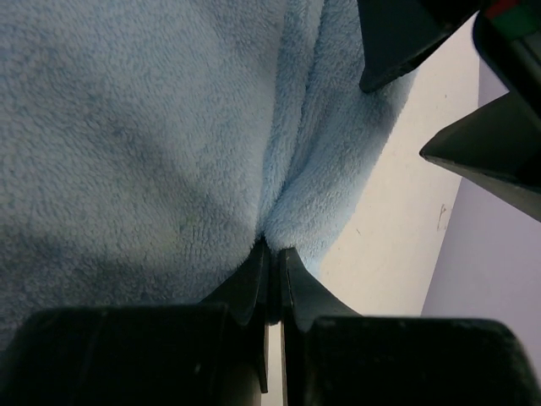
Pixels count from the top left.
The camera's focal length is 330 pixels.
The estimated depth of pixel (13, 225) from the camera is 75 millimeters.
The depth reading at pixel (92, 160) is 85 millimeters.
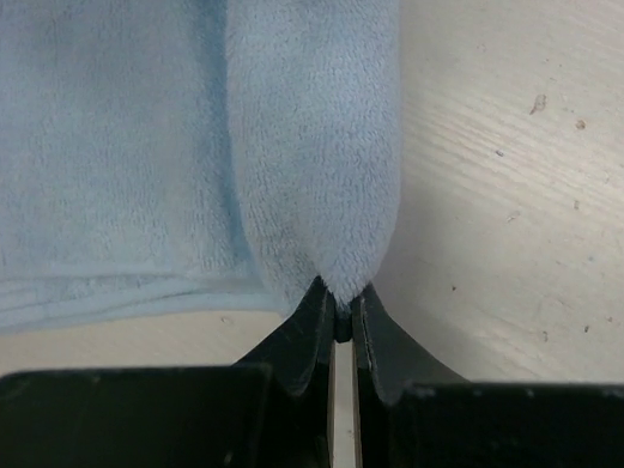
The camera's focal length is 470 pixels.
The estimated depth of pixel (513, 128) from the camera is 153 millimeters.
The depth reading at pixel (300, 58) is 141 millimeters.
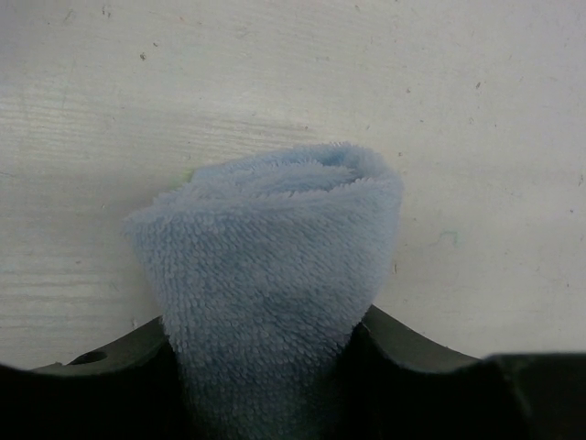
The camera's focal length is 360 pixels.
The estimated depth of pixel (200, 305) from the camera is 90 millimeters.
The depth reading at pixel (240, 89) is 145 millimeters.
